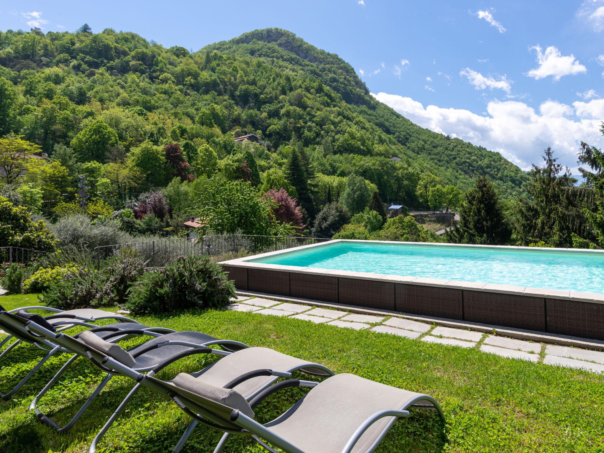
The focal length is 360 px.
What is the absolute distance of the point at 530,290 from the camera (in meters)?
5.03

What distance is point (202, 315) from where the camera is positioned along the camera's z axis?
18.6 ft

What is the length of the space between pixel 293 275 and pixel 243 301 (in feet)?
3.61

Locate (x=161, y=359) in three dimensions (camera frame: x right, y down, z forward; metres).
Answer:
(-1.06, 1.00, 2.67)

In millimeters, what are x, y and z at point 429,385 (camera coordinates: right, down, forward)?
(1126, 1403, 3143)

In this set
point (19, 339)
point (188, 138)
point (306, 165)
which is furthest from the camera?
point (188, 138)

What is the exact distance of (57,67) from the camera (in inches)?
2995

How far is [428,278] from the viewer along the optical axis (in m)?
5.96

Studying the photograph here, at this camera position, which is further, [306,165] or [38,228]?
[306,165]

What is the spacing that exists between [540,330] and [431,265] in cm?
598

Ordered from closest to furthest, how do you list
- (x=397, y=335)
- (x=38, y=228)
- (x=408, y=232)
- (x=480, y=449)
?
(x=480, y=449) < (x=397, y=335) < (x=38, y=228) < (x=408, y=232)

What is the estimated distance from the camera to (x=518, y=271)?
9625 mm

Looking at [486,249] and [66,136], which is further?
[66,136]

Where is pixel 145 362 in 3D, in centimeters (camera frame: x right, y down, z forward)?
(-117, 102, 266)

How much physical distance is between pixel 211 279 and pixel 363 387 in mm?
4616

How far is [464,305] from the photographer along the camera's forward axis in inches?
213

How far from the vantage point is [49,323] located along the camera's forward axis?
95.6 inches

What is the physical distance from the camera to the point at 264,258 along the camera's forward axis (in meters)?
10.1

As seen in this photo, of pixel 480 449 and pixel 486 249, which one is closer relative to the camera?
pixel 480 449

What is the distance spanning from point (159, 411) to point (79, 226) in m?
11.8

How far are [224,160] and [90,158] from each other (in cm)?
1967

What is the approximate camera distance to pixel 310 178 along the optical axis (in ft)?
164

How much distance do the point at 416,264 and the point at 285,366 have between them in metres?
9.44
